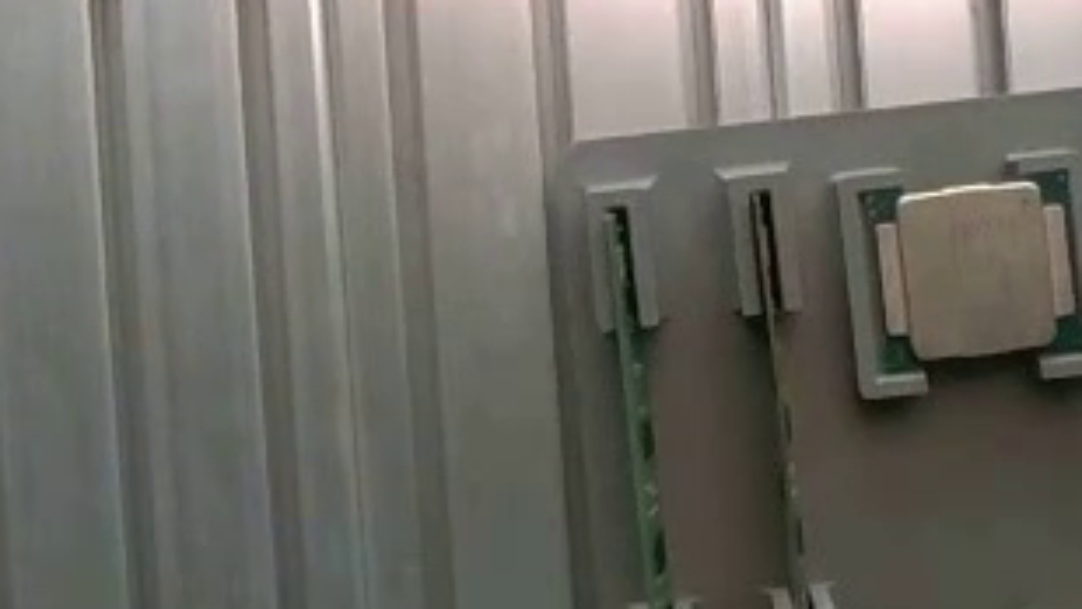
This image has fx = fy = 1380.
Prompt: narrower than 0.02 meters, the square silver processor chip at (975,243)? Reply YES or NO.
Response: NO

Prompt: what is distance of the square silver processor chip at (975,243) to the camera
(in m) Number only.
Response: 0.355

